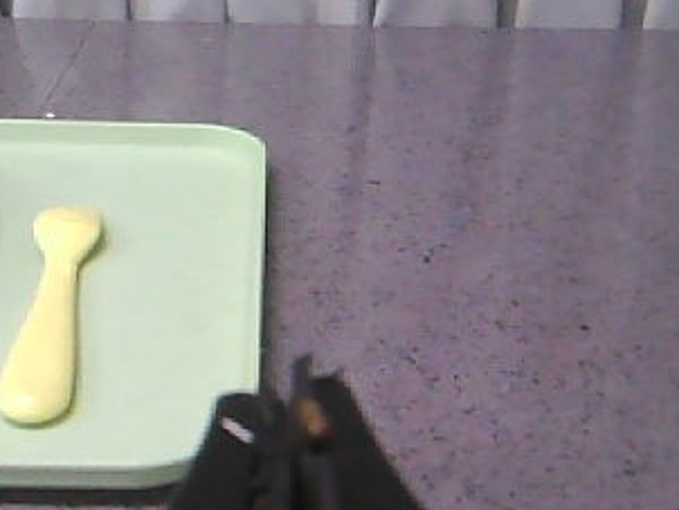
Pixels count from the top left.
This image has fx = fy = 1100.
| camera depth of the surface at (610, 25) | 76 cm |
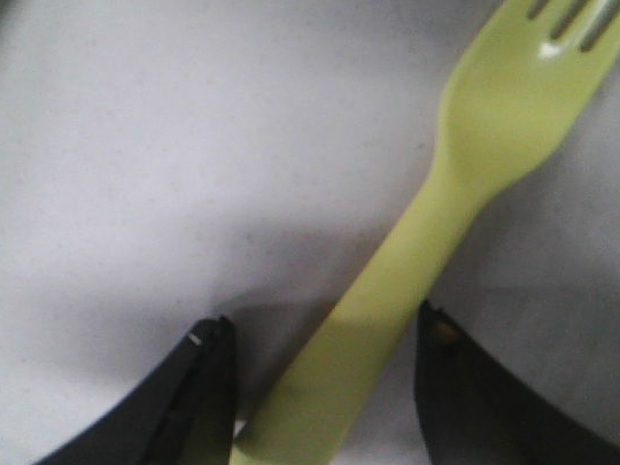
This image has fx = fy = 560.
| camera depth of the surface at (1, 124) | 12 cm |
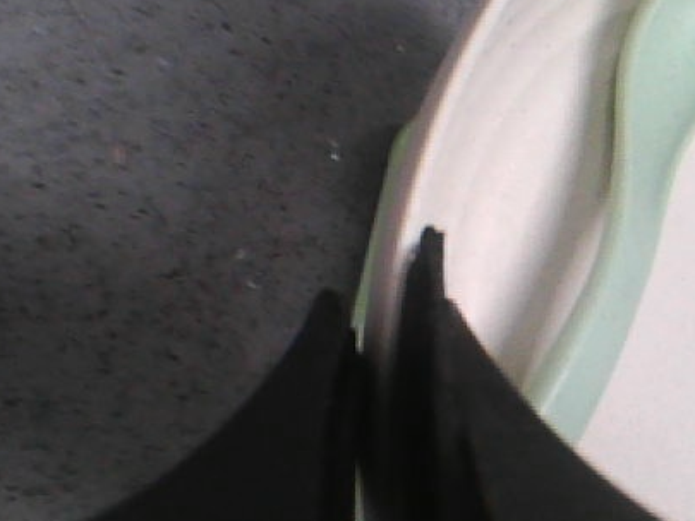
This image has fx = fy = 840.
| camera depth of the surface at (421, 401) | 10 cm |
